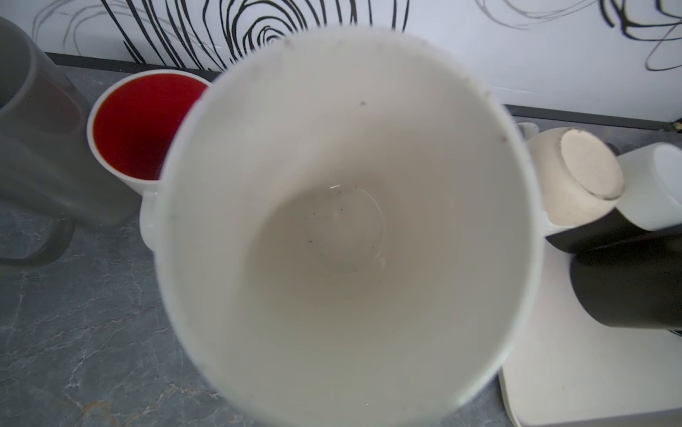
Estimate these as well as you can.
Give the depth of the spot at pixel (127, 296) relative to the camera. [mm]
I'd estimate 193 millimetres.
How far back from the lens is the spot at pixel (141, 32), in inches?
It's roughly 10.3 inches from the lens.
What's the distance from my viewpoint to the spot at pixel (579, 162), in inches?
That's 8.0 inches.
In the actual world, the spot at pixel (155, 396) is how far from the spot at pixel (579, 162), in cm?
My estimate is 38.1 centimetres.
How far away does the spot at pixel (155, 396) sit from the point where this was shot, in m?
Estimated at 0.177 metres.
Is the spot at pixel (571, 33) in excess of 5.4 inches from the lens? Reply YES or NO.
YES
